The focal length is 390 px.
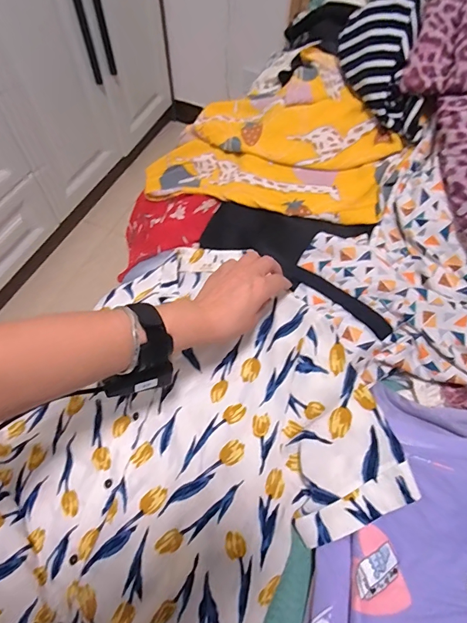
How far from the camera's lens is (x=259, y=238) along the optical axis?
58.7 cm

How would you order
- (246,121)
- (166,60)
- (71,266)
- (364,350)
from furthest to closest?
(166,60), (71,266), (246,121), (364,350)

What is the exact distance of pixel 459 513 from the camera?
37.4 centimetres

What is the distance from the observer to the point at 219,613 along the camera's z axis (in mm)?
400

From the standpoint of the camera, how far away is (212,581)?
1.349 feet

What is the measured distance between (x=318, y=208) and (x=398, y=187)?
0.111m

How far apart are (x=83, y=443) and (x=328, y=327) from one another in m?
0.335

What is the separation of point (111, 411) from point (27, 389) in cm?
23.3

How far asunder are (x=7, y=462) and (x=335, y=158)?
0.616m

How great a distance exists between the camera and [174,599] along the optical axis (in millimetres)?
393

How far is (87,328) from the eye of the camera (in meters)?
0.308

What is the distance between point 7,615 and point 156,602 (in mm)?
137

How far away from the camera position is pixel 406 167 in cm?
53.9

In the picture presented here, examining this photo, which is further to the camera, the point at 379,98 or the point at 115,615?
the point at 379,98

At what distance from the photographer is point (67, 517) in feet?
1.465

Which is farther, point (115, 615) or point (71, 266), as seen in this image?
point (71, 266)

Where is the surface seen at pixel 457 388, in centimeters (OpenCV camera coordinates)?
(28.5, 9.8, 49.8)

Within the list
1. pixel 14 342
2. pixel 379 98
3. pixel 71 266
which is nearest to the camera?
pixel 14 342

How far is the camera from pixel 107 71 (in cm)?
121.2

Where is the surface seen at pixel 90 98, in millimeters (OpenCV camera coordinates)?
(-451, -672, 1241)

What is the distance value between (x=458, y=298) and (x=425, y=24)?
380 mm

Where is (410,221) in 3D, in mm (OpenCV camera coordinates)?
(233, -119, 517)
